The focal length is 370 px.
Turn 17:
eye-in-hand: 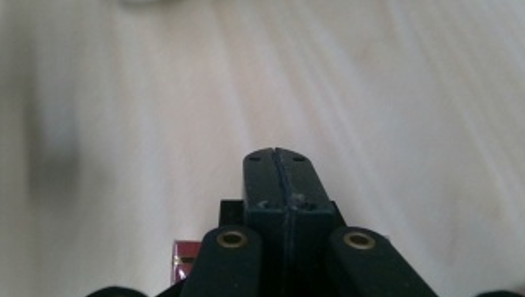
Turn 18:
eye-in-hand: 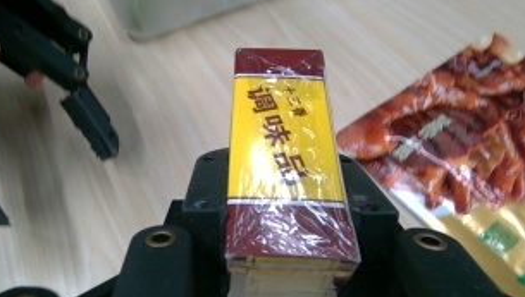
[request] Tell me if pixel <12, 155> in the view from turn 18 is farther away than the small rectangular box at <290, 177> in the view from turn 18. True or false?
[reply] true
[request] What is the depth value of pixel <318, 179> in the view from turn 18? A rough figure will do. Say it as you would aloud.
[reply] eight centimetres
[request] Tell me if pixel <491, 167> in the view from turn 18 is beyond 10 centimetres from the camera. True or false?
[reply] true
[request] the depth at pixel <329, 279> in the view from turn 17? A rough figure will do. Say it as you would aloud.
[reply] seven centimetres
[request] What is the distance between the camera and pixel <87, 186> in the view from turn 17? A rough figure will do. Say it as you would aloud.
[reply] thirteen centimetres
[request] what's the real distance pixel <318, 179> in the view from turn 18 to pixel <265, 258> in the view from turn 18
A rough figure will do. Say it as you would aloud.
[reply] two centimetres
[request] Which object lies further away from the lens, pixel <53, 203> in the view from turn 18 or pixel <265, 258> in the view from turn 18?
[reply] pixel <53, 203> in the view from turn 18
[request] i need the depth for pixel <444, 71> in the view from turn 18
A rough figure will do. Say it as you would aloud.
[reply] twenty-seven centimetres
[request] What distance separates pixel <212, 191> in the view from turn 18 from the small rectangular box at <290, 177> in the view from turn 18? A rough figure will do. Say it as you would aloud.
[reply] two centimetres
